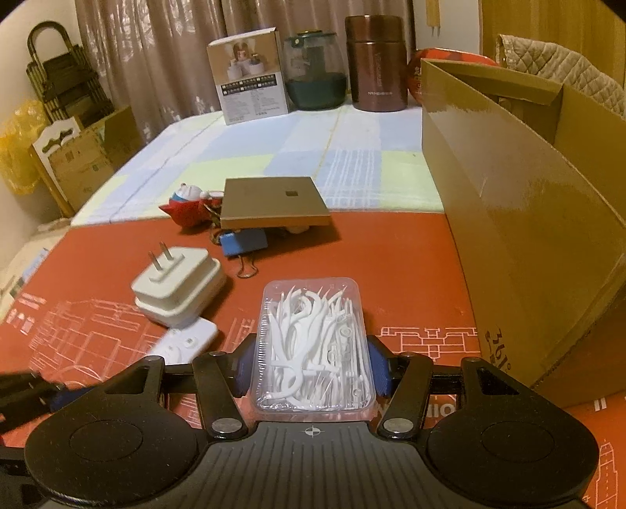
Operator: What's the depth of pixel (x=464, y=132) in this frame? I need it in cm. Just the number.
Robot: 16.4
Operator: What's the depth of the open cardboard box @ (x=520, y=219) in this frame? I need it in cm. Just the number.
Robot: 10.3
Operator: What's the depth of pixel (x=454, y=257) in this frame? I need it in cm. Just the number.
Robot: 21.7
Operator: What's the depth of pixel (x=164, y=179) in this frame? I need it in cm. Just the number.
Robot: 40.1
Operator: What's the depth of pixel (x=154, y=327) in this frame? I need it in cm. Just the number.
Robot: 20.8
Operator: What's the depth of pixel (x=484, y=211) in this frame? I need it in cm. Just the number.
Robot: 14.9
